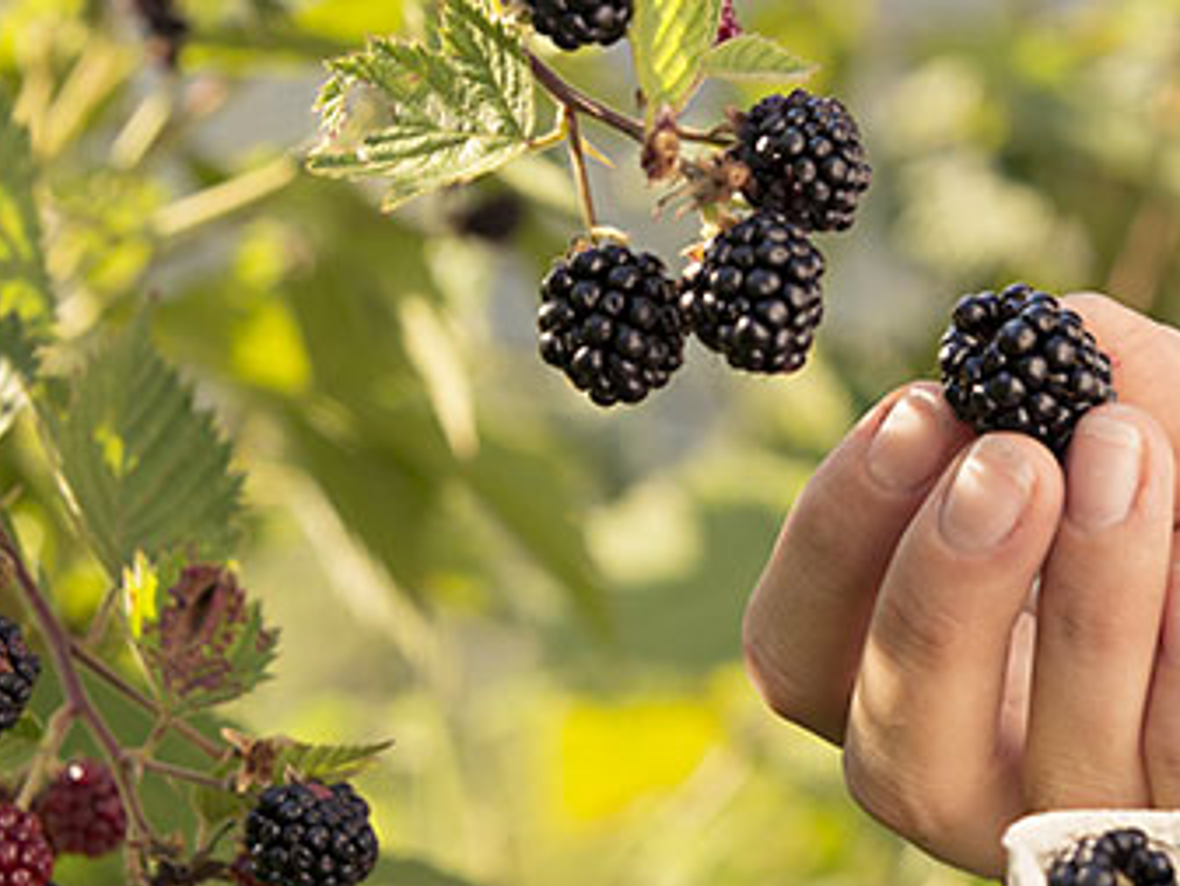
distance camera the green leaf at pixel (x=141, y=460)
I'd estimate 15.4 inches.
